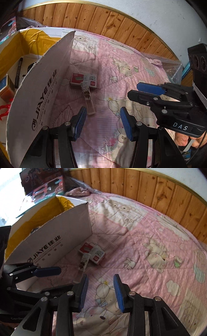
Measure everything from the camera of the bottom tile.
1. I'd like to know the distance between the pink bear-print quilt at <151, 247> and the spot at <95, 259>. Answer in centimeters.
Straight line: 18.2 cm.
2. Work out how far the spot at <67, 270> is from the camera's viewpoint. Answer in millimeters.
I'd say 221 mm.
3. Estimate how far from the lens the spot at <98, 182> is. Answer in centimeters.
Maybe 48.4 cm.
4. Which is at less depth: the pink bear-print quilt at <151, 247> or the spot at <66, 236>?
I'd say the spot at <66, 236>.
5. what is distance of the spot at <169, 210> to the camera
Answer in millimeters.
318 mm, roughly.
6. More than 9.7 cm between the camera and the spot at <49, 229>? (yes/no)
Yes.
